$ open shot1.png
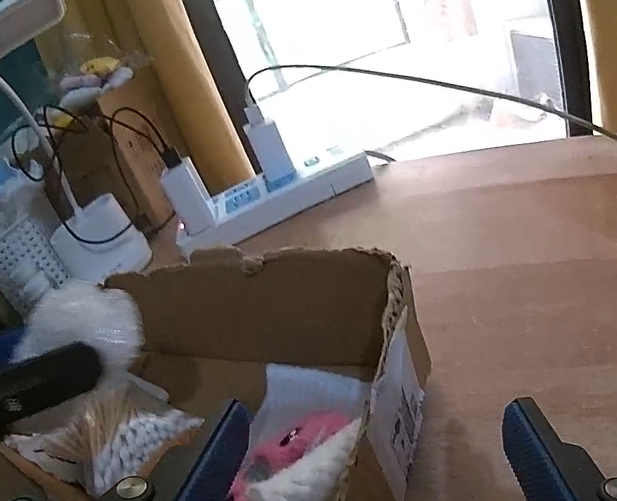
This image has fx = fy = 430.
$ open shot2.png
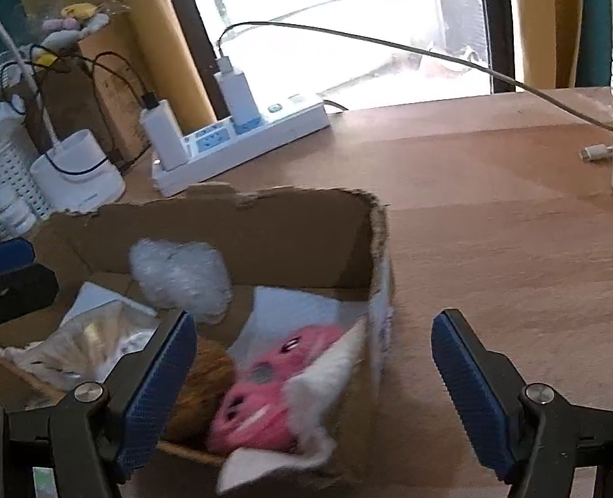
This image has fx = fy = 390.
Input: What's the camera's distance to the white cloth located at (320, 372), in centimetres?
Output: The depth is 11.5 cm.
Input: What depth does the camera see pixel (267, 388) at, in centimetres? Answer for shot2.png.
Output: Roughly 14.5 cm.
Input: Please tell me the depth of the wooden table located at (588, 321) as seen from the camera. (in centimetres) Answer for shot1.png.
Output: About 17.0 cm from the camera.
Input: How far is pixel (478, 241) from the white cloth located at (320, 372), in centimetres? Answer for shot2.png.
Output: It comes to 15.6 cm.
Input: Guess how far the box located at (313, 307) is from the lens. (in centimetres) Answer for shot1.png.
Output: The depth is 19.3 cm.
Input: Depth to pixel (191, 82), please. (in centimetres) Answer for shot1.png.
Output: It's 51.8 cm away.
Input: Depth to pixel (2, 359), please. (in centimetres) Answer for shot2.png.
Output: About 17.7 cm from the camera.
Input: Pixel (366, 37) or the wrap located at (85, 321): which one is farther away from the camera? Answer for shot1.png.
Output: Probably pixel (366, 37).
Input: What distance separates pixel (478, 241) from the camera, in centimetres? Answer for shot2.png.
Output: The camera is 22.6 cm from pixel (478, 241).
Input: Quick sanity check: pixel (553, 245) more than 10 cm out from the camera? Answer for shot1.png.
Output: yes
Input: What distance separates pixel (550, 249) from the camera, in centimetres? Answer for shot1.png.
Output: Estimated at 22.0 cm.
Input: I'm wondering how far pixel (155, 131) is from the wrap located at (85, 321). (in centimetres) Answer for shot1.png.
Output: Somewhere around 41.6 cm.
